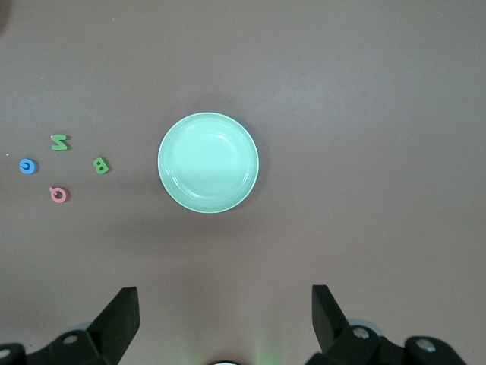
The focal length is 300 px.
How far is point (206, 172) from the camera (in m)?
0.600
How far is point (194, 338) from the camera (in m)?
0.672
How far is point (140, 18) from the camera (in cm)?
55.6
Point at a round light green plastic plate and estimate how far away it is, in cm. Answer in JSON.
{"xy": [208, 153], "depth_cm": 59.3}
